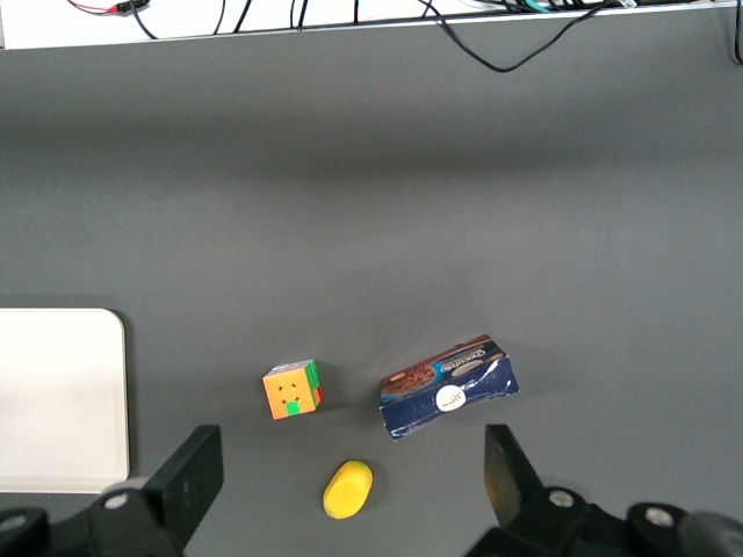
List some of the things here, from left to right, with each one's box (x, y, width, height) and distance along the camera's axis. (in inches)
1. colorful puzzle cube: [262, 360, 60, 59], 22.0 in
2. blue cookie box: [380, 354, 139, 87], 19.8 in

